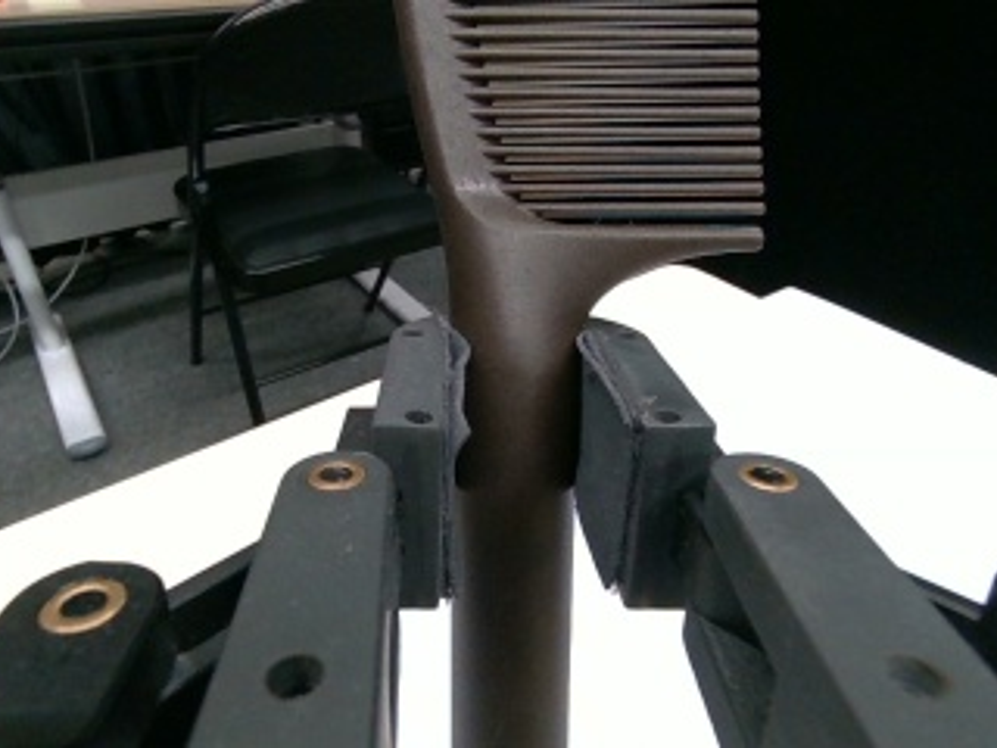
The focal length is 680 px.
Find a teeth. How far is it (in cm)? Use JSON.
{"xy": [612, 82], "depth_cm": 10.1}
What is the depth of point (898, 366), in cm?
43.2
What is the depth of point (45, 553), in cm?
31.7
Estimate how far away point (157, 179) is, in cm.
143.0
